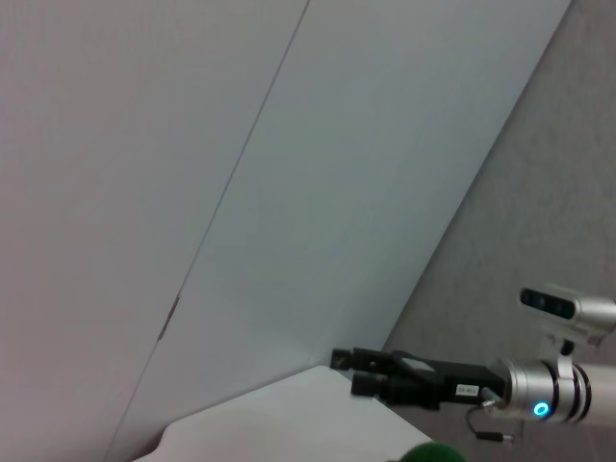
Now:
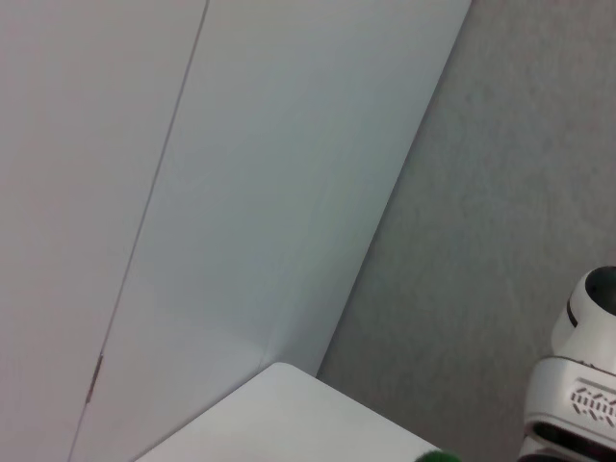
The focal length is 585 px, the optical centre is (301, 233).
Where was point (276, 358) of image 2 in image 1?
[322, 362]
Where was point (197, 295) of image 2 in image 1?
[263, 267]
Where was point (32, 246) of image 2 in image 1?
[145, 173]
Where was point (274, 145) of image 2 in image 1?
[348, 141]
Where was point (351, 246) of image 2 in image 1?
[405, 268]
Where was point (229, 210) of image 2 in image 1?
[301, 192]
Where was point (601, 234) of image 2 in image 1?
out of view
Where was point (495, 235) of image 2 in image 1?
[549, 275]
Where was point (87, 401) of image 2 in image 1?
[159, 338]
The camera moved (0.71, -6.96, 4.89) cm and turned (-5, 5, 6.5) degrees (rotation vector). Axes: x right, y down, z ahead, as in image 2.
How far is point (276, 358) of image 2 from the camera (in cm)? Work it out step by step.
Match in image 1: (322, 362)
Lens distortion: small
Without the rotation = (322, 362) rotated by (5, -5, -6.5) degrees = (282, 309)
Parallax in y = 309 - 358 = -49 px
Pixels from centre = 309 - 233 = 76 px
Depth = (focal length * move down - pixels from centre * move ahead) / parallax = (585 * (-6.96) - 76 * 4.89) / (-49) = (-4071.6 - 371.64) / (-49) = -4443.24 / (-49) = 90.7 cm
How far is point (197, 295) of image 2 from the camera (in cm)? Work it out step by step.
Match in image 1: (263, 267)
Lens distortion: small
Without the rotation = (263, 267) rotated by (5, -5, -6.5) degrees = (213, 223)
Parallax in y = 223 - 295 = -72 px
Pixels from centre = 223 - 233 = -10 px
Depth = (focal length * move down - pixels from centre * move ahead) / parallax = (585 * (-6.96) - (-10) * 4.89) / (-72) = (-4071.6 - (-48.9)) / (-72) = -4022.7 / (-72) = 55.9 cm
